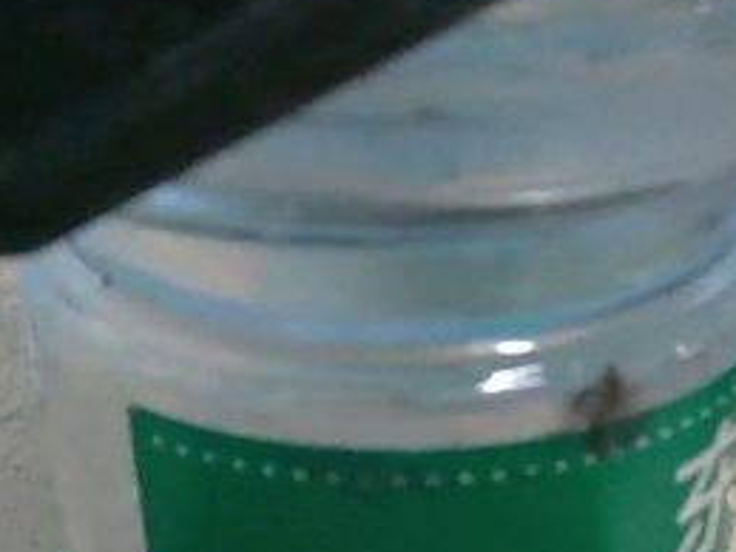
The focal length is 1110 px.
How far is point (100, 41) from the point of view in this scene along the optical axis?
0.030 m

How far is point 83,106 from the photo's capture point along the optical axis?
0.030 metres

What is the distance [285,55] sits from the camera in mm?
31

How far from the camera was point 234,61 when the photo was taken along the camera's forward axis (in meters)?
0.030

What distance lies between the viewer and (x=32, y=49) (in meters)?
0.030

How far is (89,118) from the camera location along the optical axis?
0.100 ft
